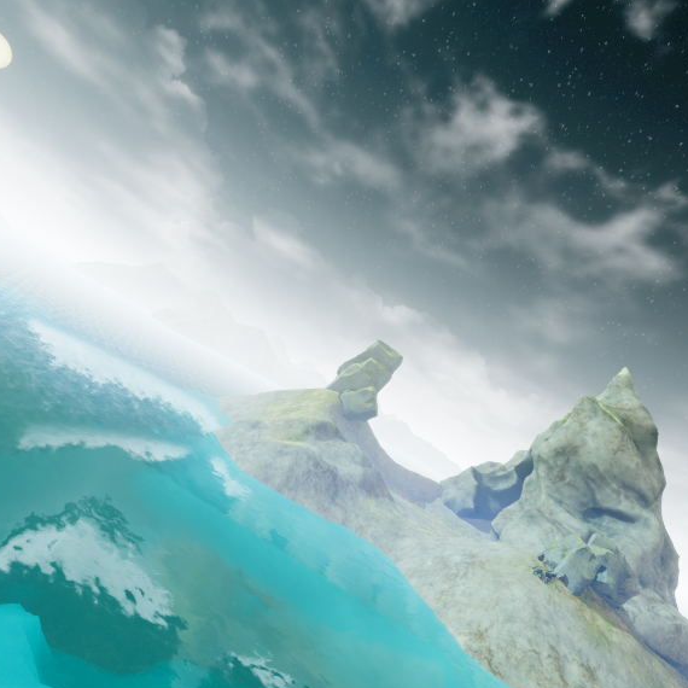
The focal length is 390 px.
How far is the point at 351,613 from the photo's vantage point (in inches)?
1115

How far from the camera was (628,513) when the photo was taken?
4299 cm

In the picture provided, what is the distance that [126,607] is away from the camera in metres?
25.3

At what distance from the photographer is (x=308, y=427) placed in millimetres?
51405

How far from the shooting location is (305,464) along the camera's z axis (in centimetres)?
4330

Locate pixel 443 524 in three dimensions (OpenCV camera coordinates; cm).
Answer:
(1502, 2765, 5871)

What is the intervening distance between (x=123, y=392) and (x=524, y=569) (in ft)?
208

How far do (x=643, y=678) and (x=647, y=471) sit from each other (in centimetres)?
2258

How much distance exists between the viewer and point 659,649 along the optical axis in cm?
3282

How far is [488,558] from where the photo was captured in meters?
36.3

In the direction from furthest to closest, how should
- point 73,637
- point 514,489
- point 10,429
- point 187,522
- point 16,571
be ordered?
point 514,489 > point 10,429 > point 187,522 > point 16,571 > point 73,637

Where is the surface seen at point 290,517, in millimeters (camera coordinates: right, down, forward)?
(-5268, 17015, 37283)

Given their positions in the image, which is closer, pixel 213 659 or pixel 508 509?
pixel 213 659

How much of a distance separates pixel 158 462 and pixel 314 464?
16969 mm

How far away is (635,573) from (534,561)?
11.0 m

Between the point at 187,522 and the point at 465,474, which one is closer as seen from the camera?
the point at 187,522

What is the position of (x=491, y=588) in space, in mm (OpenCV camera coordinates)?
(12347, 20648, 32505)

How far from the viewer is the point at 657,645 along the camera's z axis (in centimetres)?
3288

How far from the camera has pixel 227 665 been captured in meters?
21.6

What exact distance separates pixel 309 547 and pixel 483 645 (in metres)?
15.1

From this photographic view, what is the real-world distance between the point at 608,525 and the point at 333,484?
30.8 m

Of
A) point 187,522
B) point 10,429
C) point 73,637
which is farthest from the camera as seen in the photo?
point 10,429

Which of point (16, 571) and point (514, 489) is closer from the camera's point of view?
point (16, 571)
